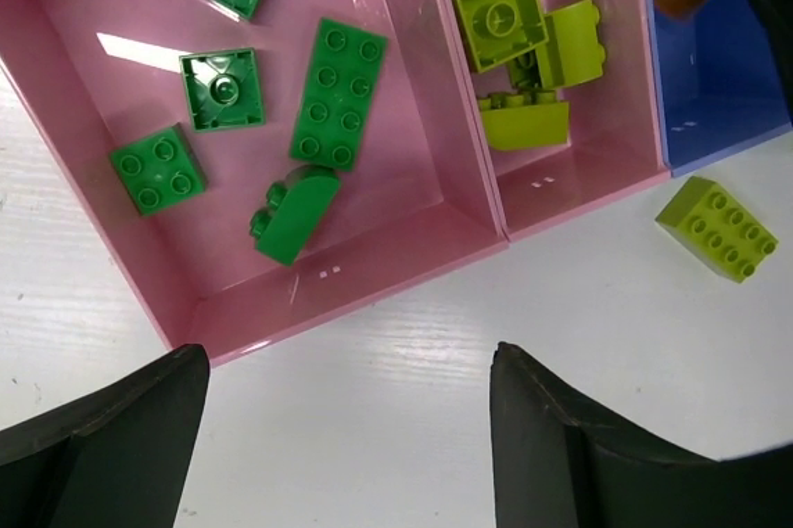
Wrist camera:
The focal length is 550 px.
If every pixel's y were replaced by height minus y, which side would the large pink bin at <89, 36> land on, right or left?
=> left
Camera's-eye view: which sideways move, right or left, would risk hitting the yellow-green brick at <704, 218>?
=> right
Mirror this picture across its horizontal midline: is the yellow-green brick at <704, 218> now right or left of centre?
=> right
